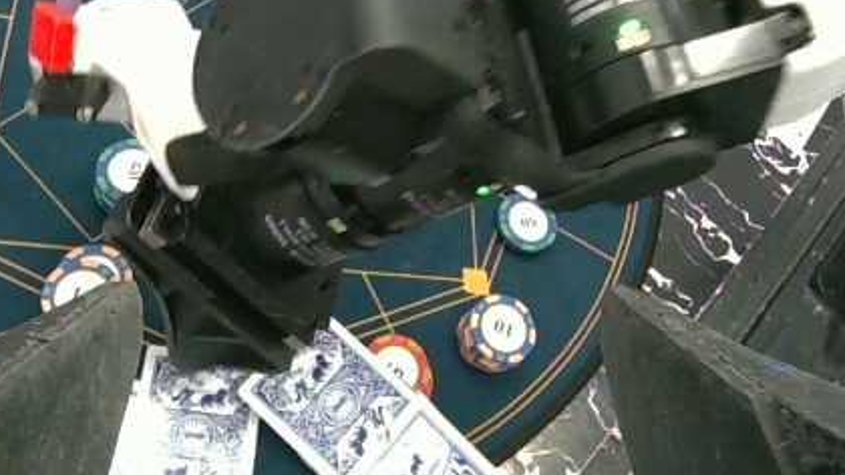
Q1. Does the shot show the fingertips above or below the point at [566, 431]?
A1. above

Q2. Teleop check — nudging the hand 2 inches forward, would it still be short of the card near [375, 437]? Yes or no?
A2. yes

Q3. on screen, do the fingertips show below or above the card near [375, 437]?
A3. above

